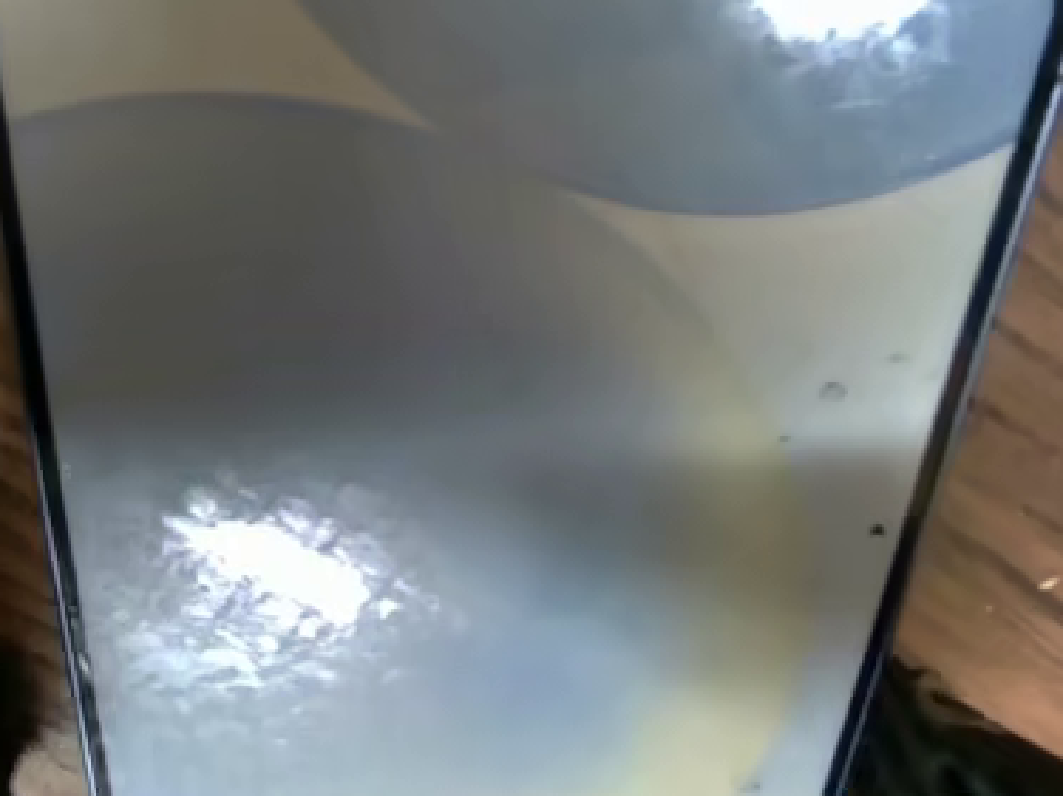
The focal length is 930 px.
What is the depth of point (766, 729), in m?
0.09
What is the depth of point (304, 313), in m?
0.07
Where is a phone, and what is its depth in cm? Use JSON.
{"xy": [511, 177], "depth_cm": 6.7}
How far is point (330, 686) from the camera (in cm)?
8.6
